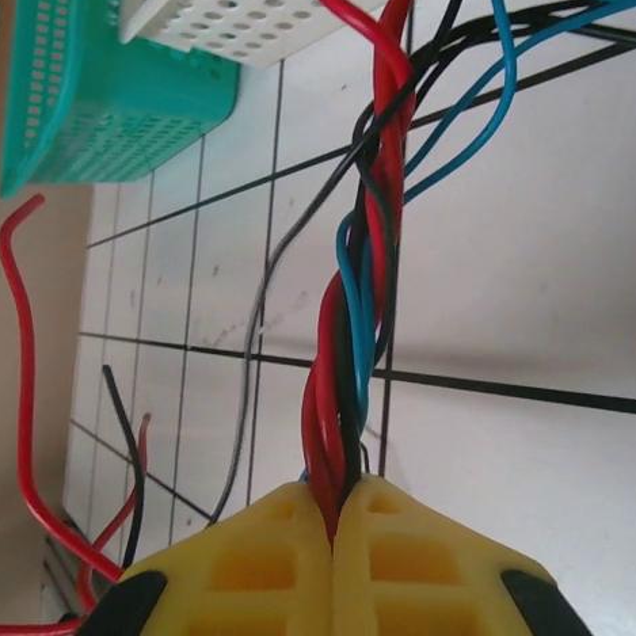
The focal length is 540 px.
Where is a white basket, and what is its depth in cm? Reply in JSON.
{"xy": [248, 25], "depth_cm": 25.5}
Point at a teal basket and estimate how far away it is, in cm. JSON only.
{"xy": [101, 107], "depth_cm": 28.4}
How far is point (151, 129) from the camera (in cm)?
33.9
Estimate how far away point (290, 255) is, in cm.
27.6
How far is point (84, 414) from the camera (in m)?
0.57
